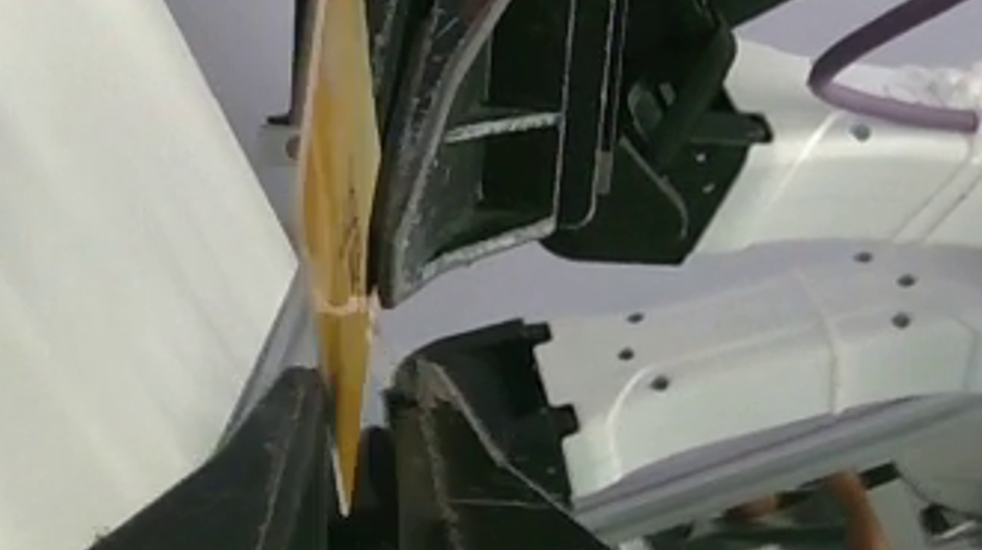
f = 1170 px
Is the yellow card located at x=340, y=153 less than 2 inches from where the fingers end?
yes
